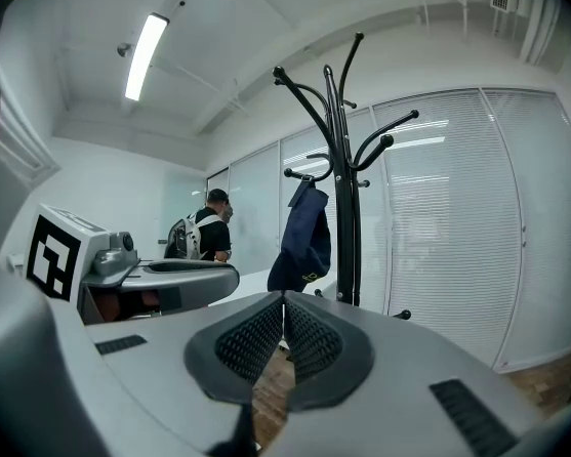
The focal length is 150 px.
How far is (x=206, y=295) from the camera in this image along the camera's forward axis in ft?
0.38

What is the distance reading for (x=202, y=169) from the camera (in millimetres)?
2518

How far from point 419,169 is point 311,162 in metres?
0.94

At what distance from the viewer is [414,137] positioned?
2.818ft

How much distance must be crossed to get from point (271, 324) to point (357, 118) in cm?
158.3

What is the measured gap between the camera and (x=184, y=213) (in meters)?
2.27

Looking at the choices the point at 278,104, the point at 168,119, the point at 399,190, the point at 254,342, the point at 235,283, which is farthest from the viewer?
the point at 168,119

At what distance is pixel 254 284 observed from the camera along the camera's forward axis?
3.096ft

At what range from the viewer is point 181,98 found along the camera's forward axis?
5.573 ft

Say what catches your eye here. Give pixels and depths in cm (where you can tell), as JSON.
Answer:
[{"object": "pole", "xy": [343, 216], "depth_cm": 28.5}, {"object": "cap", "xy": [306, 237]}]

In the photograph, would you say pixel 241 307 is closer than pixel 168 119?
Yes

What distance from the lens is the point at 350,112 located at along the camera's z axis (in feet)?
3.70

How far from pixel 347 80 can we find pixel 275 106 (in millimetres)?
947

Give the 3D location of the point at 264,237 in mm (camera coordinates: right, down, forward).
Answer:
(-232, 100, 1741)

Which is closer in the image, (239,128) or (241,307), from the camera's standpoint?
(241,307)

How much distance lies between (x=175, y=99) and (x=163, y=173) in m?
1.22

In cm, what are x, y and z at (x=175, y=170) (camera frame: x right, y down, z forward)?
(-183.1, -94.5, 215.8)

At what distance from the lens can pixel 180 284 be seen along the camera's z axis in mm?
103
